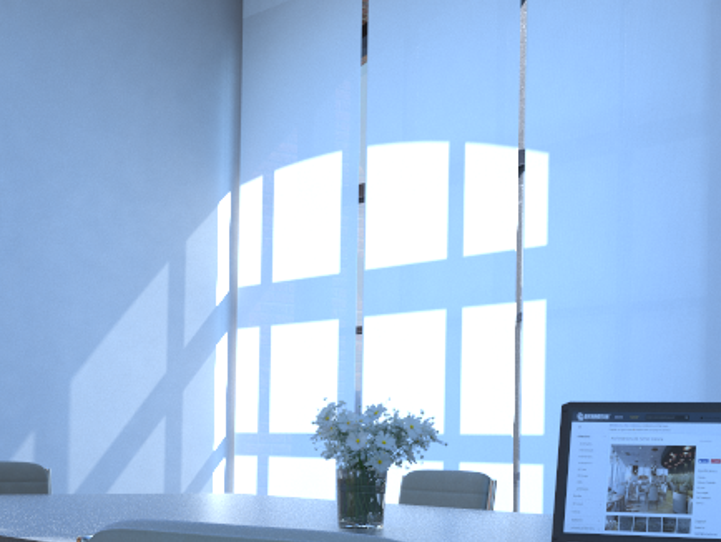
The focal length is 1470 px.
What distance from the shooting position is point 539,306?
22.2ft

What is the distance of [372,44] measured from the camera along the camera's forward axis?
801 cm

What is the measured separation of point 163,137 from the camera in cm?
885

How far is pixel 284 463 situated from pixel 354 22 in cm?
246

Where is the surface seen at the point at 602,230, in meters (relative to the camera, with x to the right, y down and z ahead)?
(1.06, -0.18, 6.48)

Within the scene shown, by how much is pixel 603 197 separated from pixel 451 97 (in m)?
1.24

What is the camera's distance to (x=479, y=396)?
277 inches

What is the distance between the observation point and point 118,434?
850 centimetres

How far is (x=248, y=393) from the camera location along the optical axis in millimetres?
8742

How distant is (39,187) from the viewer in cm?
836

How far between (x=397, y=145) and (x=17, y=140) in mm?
2136

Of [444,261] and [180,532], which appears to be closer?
[180,532]

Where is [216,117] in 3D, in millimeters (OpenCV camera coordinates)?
(-853, -910, 9071)

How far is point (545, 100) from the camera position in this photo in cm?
686

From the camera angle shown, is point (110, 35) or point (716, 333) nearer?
point (716, 333)

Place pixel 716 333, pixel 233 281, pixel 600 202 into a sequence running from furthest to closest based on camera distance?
pixel 233 281
pixel 600 202
pixel 716 333

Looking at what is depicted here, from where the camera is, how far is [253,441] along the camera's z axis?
865cm

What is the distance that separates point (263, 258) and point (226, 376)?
780 mm

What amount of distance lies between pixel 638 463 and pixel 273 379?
6086 mm

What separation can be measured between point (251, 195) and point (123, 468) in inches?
69.7

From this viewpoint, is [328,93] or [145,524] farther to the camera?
[328,93]

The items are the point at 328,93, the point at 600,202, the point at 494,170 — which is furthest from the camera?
the point at 328,93

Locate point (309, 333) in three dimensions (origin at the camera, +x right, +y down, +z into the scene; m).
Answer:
(-0.28, 0.35, 8.27)
